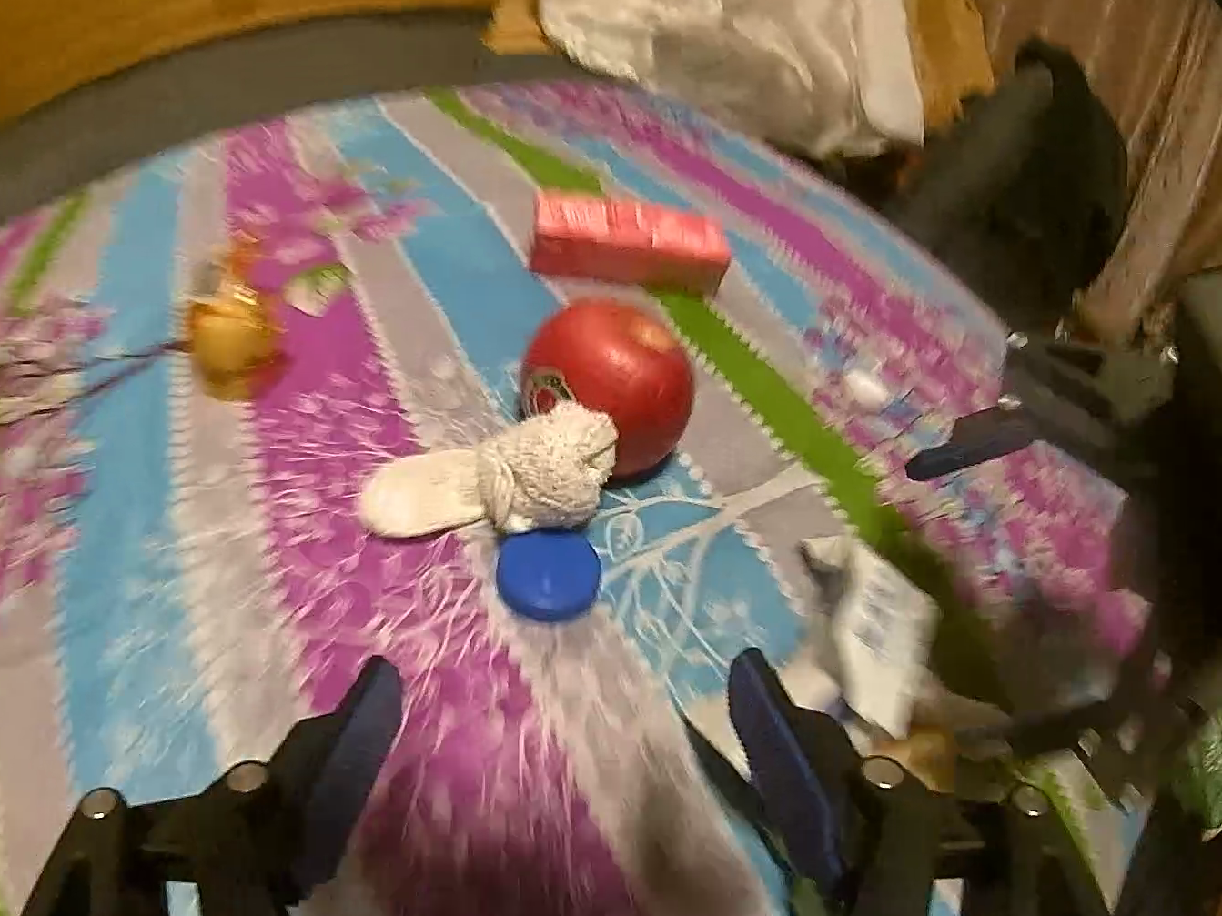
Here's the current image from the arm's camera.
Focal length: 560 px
Compared with the blue cap at (549, 576), which side edge of the frame is the yellow wrapper farther from, right or left?
[A] right [B] left
Answer:
A
Suppose the frame were flipped horizontally; would the yellow wrapper then be leftward of the blue cap at (549, 576)?
[A] yes [B] no
Answer:
B
